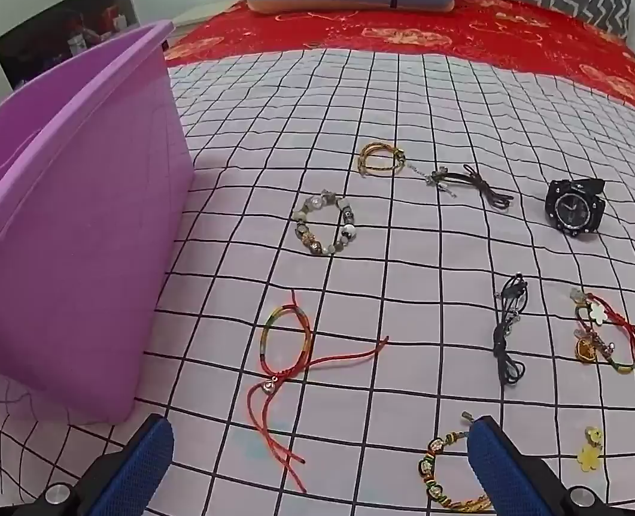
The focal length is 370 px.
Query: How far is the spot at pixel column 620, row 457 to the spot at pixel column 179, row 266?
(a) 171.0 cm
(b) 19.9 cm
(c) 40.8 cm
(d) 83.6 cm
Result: (c)
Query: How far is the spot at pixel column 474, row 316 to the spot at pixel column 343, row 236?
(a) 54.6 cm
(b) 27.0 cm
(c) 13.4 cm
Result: (c)
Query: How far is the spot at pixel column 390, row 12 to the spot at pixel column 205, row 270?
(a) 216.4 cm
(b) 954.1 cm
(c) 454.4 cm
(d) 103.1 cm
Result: (d)
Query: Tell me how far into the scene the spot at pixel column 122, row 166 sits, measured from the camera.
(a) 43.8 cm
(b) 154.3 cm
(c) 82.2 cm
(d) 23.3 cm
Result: (d)
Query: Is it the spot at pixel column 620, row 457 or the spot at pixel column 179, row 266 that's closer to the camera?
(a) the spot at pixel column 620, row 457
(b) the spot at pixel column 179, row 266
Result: (a)
